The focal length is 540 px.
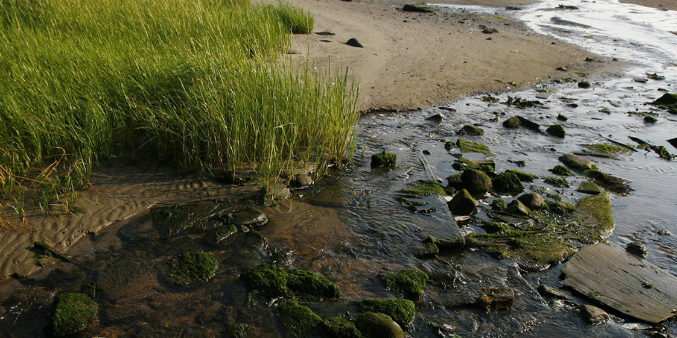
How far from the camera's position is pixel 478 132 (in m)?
6.30

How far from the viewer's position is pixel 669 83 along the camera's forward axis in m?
9.16

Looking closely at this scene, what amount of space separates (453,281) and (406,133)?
2964 millimetres

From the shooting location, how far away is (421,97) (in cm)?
754

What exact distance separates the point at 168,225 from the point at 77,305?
1067mm

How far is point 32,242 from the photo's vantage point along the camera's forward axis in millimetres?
3223

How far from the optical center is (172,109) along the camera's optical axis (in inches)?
177

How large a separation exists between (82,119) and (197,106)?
0.96 m

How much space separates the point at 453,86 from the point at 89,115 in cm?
549

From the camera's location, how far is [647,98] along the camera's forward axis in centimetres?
819

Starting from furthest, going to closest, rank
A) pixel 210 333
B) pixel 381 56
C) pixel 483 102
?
1. pixel 381 56
2. pixel 483 102
3. pixel 210 333

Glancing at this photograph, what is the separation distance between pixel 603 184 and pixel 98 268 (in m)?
4.26

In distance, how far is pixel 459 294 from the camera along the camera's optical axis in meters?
3.26

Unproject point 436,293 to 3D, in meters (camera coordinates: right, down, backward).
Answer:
(0.54, 0.72, -3.26)

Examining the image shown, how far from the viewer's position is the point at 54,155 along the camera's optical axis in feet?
13.3

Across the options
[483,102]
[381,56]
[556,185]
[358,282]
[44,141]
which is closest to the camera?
[358,282]

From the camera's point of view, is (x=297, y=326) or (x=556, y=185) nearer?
(x=297, y=326)

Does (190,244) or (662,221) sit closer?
(190,244)

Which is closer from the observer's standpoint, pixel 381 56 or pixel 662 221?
pixel 662 221

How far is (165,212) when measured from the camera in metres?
3.80

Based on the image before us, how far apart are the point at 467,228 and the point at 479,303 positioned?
0.99 m

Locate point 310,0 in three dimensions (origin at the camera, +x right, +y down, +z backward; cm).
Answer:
(-97, -549, -1778)

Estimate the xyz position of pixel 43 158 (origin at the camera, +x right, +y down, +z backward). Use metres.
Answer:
(-2.34, -0.09, -4.01)
